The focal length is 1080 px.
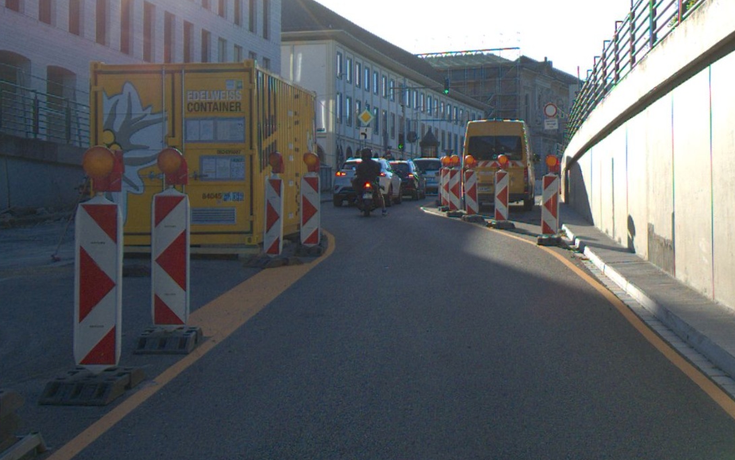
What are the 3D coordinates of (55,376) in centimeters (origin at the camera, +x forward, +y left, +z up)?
(790, 218, -97)

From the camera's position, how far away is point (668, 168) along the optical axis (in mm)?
13298

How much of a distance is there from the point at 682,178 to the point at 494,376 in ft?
18.4

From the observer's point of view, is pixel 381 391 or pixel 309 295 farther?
pixel 309 295

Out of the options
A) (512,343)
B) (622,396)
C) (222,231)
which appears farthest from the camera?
(222,231)

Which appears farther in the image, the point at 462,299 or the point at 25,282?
the point at 25,282

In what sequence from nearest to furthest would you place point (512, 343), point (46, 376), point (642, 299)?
point (46, 376) < point (512, 343) < point (642, 299)

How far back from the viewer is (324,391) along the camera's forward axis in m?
7.30

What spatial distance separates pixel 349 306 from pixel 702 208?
3.86 meters

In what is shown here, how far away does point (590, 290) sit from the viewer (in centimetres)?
1262

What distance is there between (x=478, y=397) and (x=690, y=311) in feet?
11.9

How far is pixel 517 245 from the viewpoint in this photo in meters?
19.1

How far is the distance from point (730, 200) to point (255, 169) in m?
7.91

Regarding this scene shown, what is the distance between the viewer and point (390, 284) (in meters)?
13.3

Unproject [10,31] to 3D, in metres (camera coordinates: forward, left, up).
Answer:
(37.88, 12.18, 6.48)

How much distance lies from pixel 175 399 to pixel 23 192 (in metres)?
21.6

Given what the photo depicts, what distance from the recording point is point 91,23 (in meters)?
44.2

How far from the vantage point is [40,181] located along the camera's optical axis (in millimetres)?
28171

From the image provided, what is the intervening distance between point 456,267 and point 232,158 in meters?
3.69

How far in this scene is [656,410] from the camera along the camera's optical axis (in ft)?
21.8

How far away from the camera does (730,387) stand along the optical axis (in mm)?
7319

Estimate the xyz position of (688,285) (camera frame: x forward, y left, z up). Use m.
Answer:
(11.89, -3.57, -0.59)

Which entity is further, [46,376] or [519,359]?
[519,359]
